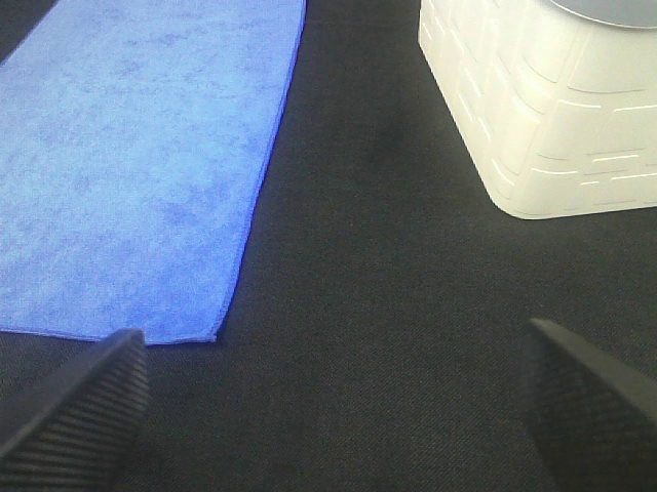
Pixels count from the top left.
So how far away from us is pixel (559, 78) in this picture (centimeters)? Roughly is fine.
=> 32 cm
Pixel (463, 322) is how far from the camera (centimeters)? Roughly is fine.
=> 39 cm
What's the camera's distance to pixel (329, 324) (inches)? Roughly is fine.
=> 15 in
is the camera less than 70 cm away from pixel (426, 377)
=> Yes
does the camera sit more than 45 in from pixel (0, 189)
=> No
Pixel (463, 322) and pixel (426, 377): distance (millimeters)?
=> 54 mm
